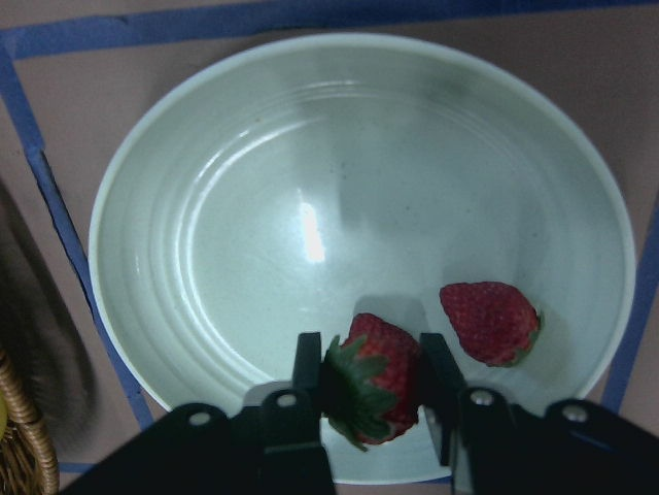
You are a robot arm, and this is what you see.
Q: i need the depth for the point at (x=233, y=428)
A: 10.2 centimetres
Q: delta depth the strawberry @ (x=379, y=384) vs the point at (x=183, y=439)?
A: 3.1 centimetres
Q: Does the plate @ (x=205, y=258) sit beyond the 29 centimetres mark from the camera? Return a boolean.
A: false
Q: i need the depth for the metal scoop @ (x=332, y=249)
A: This photo doesn't show any metal scoop.
